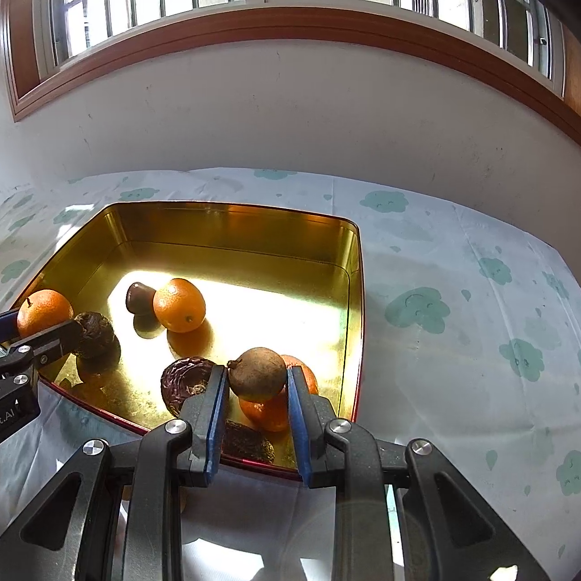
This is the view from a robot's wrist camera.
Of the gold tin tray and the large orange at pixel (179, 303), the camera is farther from the gold tin tray.
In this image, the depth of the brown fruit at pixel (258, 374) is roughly 0.11 metres.
